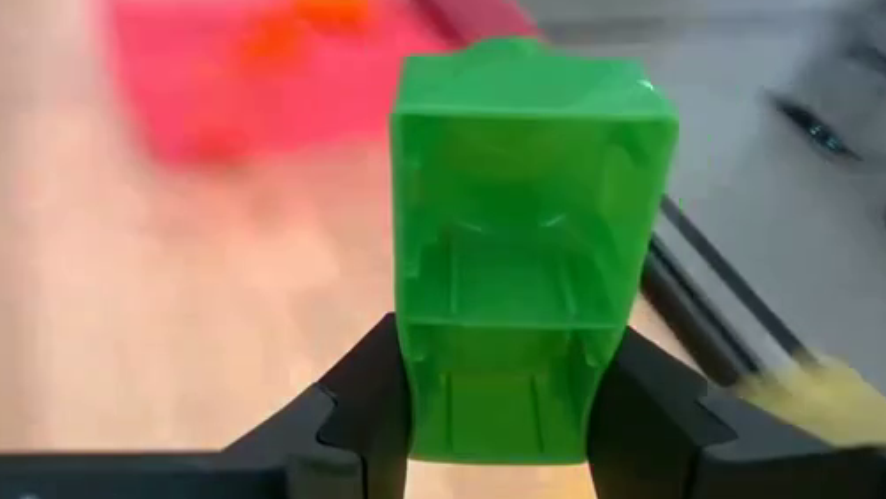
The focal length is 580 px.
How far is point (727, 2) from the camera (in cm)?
288.6
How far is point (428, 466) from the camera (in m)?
0.235
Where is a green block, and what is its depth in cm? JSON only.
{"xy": [533, 128], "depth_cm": 6.8}
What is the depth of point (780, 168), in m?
2.047
